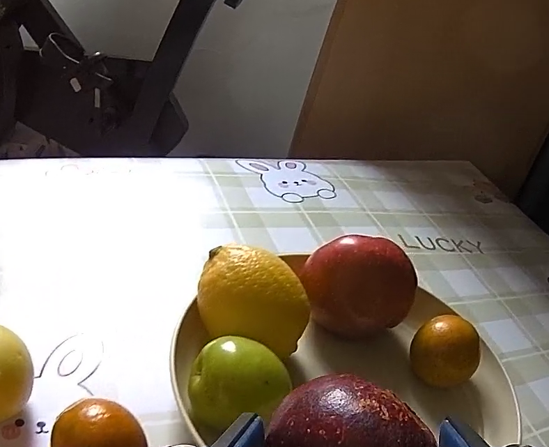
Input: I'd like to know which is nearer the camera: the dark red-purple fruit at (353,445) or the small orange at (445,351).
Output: The dark red-purple fruit
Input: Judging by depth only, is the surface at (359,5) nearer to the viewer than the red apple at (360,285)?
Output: No
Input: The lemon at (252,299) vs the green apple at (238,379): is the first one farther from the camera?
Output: Yes
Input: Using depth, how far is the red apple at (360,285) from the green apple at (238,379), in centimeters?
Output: Approximately 9.8 centimeters
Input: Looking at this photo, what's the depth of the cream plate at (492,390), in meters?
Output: Approximately 0.276 meters
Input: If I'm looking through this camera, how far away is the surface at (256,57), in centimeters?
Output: Approximately 129.1 centimeters
